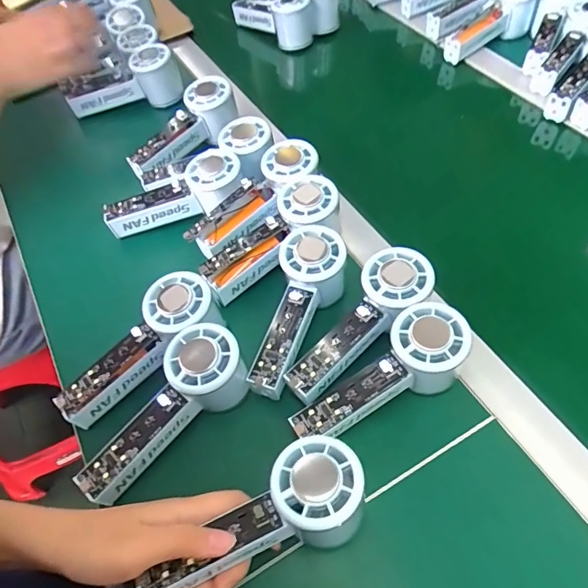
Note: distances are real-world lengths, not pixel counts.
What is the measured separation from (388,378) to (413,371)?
0.020m

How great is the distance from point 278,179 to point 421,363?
0.793ft

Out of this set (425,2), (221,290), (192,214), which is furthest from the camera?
(425,2)

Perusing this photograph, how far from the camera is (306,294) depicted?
39.6 centimetres

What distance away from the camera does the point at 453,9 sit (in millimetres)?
711

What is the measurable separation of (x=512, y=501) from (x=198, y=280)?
1.881 feet

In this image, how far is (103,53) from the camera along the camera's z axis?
67.3 cm

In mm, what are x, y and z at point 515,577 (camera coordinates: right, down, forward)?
(309, 394, 612)

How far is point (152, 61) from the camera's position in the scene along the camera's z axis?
0.619 meters

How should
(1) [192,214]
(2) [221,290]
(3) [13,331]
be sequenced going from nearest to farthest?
(2) [221,290], (1) [192,214], (3) [13,331]

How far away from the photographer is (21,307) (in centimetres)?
67.0

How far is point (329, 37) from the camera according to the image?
77.5 centimetres

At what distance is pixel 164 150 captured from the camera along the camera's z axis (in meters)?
0.539

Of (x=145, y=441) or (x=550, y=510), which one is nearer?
(x=145, y=441)

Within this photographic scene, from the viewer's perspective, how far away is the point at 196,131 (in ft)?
1.837

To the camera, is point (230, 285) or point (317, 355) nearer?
point (317, 355)

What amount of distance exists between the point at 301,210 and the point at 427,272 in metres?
0.130

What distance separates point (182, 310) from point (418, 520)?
54.4cm

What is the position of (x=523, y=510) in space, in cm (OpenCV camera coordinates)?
(33.2, 31.3, 63.9)

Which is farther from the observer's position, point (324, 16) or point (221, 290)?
point (324, 16)

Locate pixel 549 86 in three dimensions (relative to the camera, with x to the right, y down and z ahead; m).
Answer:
(0.332, -0.269, 0.602)

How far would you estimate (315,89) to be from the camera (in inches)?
33.38

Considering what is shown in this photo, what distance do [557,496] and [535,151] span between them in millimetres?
483
